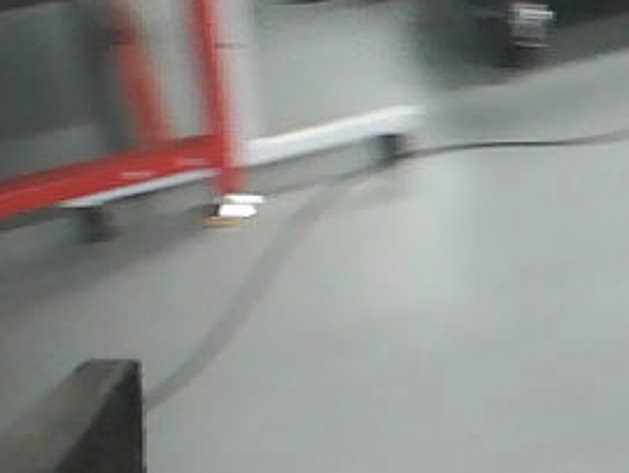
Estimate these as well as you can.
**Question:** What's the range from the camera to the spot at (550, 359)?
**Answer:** About 153.1 cm.

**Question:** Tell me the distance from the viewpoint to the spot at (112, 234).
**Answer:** About 183.7 cm.

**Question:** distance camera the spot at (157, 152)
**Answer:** About 179.5 cm.

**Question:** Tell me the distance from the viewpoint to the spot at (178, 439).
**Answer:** About 149.1 cm.

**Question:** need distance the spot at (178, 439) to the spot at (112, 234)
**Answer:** About 45.6 cm.

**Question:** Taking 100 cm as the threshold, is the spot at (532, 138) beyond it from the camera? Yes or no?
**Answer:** Yes.

